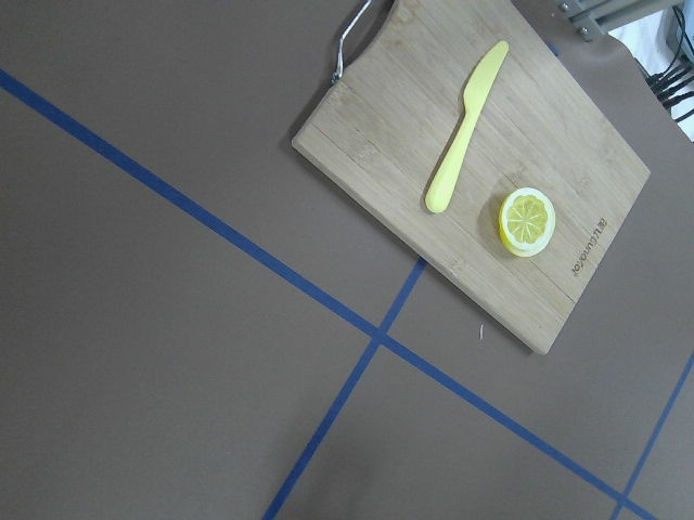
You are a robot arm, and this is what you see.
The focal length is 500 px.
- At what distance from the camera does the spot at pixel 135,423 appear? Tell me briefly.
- Approximately 38.2cm.
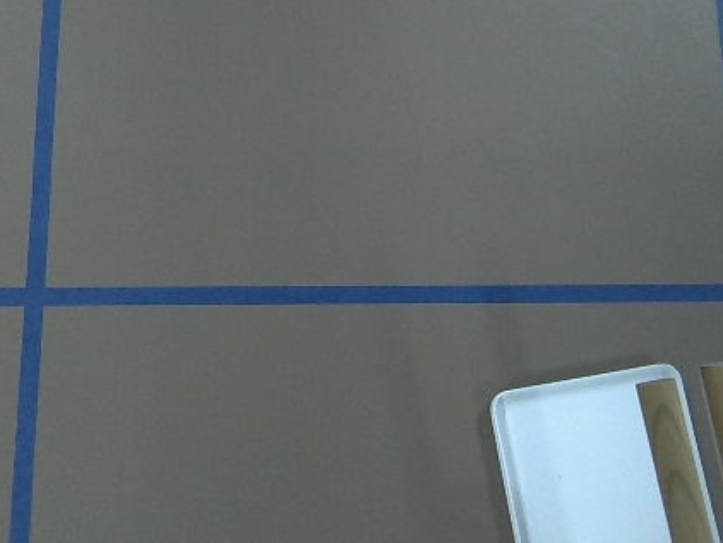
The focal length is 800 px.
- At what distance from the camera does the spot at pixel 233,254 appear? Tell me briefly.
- Approximately 43.8cm.
